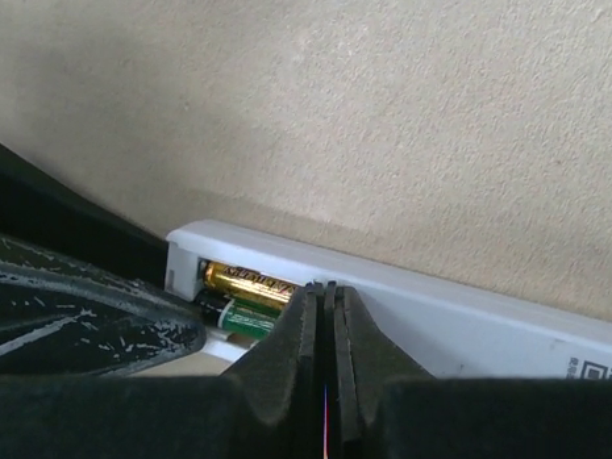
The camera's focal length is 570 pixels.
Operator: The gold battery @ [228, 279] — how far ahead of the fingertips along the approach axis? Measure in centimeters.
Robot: 1.2 centimeters
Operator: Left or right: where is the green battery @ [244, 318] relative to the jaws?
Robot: left
